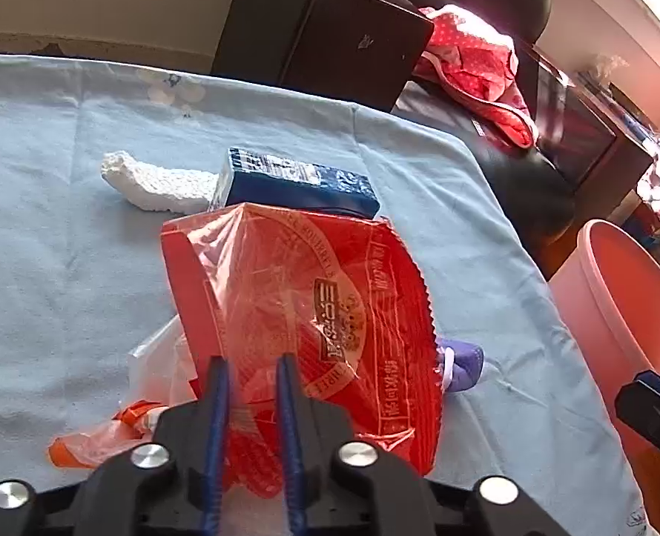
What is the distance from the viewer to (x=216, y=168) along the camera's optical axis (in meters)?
0.27

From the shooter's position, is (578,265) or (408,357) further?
(578,265)

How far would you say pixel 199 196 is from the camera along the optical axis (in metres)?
0.23

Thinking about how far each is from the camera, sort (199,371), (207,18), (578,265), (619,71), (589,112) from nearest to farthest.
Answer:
1. (199,371)
2. (578,265)
3. (589,112)
4. (207,18)
5. (619,71)

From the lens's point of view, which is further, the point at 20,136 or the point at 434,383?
the point at 20,136

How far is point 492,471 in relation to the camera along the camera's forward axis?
0.21 m

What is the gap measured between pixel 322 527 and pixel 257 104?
11.87 inches

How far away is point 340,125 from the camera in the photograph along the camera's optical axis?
13.84 inches

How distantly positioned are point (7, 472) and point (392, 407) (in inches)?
5.24

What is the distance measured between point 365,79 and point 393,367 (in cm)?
55.9

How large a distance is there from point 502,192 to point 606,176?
0.31 metres

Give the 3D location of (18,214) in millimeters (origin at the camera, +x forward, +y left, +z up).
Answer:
(183, 149, 26)

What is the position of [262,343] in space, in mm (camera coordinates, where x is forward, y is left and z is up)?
(125, 19, -21)

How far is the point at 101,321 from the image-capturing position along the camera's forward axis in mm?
172

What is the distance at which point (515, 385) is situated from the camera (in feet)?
0.84

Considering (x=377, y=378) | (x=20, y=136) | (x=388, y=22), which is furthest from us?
(x=388, y=22)

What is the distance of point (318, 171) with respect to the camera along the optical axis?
21.3cm

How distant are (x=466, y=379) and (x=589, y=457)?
0.390ft

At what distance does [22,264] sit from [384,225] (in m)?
0.16

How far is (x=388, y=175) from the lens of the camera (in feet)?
1.13

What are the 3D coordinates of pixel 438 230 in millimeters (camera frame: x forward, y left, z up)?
(327, -80, 27)

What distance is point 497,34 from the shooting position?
92.3 centimetres

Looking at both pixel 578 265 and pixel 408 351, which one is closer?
pixel 408 351
